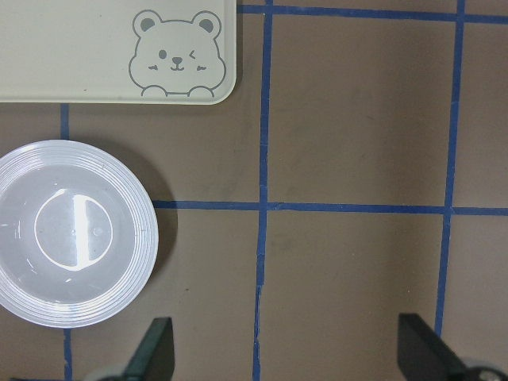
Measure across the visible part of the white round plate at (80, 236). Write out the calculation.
Actual size: about 22.1 cm
Edge pixels: (78, 143), (78, 325)
Size in pixels = 325 - 143 = 182 px
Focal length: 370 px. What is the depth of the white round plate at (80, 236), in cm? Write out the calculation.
Distance = focal length * actual size / size in pixels = 370 * 22.1 / 182 = 44.9 cm
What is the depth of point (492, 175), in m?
0.47
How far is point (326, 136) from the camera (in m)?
0.46
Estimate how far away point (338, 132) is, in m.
0.46
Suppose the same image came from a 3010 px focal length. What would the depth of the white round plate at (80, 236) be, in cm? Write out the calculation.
Distance = focal length * actual size / size in pixels = 3010 * 22.1 / 182 = 365.5 cm
